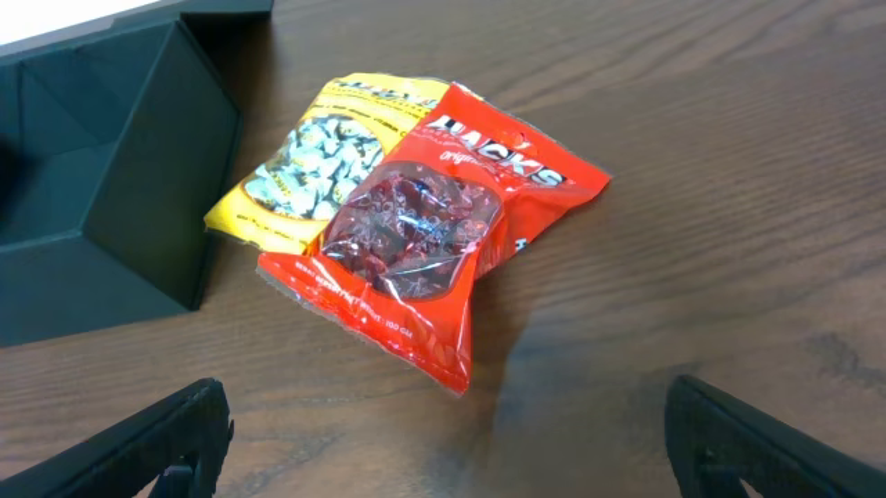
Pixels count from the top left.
The yellow pack near [278, 208] is how far from the camera, in centimeters? Round it. Don't use digits. Twenty-six centimetres
Check whether the yellow pack near [278, 208] lies right of the TCP. (yes/no) No
